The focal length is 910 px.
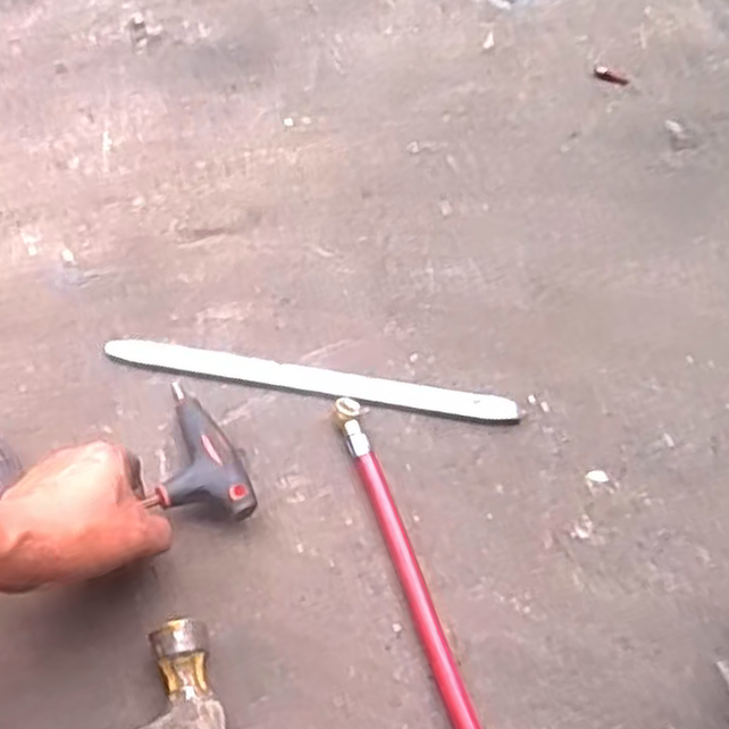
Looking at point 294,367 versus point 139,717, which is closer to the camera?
point 139,717

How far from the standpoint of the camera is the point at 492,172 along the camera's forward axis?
75.4 cm

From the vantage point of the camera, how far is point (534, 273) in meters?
0.70

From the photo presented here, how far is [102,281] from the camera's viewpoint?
656mm

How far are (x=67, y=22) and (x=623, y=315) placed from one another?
529mm

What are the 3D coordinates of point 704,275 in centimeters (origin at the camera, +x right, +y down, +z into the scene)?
(26.5, -6.9, 72.8)

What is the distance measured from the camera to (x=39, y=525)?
449 millimetres

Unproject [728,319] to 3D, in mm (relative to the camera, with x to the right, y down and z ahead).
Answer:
(276, -34, 709)

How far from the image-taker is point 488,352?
2.172 feet

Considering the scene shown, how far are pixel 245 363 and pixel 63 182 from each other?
216 mm

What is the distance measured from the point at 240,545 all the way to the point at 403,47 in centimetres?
47.6

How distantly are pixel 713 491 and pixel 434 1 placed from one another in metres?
0.50

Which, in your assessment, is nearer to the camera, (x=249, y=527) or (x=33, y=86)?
(x=249, y=527)

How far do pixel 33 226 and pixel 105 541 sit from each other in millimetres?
302

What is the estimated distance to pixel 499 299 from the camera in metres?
0.69

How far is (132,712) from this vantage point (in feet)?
1.68

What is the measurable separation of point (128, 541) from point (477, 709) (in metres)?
0.23

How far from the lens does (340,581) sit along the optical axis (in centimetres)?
56.9

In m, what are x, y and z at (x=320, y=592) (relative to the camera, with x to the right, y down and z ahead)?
(-0.027, 0.142, 0.564)

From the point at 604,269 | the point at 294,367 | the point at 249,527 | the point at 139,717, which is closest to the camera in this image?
the point at 139,717

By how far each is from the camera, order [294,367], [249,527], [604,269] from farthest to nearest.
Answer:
[604,269], [294,367], [249,527]

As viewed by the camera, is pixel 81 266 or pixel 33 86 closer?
pixel 81 266

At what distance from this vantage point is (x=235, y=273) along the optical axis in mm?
672
